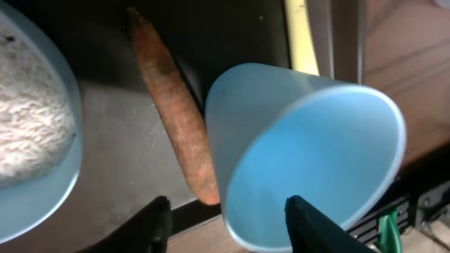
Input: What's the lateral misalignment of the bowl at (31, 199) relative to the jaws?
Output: Left by 0.095 m
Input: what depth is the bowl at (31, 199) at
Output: 0.112 m
